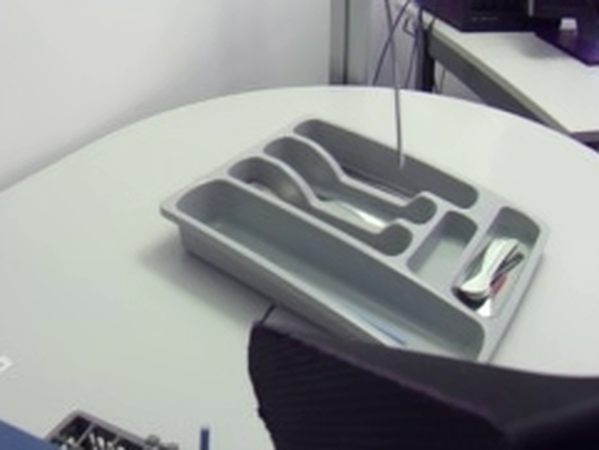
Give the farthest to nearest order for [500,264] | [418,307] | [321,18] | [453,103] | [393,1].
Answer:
[393,1] → [321,18] → [453,103] → [500,264] → [418,307]

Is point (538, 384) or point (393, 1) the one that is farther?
point (393, 1)

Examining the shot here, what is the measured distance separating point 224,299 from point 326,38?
1.001 meters

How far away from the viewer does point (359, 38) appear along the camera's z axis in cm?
97.0

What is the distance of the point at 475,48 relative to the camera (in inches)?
47.38

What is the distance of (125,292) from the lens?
1.787 feet

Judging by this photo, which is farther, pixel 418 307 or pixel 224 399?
pixel 418 307

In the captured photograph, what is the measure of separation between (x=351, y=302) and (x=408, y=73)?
3.809ft

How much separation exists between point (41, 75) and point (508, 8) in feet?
3.708

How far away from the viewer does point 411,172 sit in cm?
69.8

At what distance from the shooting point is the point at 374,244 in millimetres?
608

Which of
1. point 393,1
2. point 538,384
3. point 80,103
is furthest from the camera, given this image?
point 393,1

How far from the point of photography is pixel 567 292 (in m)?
0.581

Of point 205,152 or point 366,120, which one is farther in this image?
point 366,120

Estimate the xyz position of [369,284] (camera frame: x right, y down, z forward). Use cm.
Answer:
(7.0, 5.8, 55.3)

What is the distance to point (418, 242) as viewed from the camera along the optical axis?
0.562 m

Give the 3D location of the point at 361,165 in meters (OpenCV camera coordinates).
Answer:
(0.083, -0.076, 0.738)

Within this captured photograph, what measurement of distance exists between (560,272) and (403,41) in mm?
1054

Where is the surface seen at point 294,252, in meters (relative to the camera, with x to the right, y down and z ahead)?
(-0.005, 0.028, 0.596)

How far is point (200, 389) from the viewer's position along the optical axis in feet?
1.504

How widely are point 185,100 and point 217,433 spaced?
695 millimetres

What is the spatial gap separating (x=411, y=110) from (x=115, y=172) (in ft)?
1.615

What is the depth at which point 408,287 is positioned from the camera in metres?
0.526
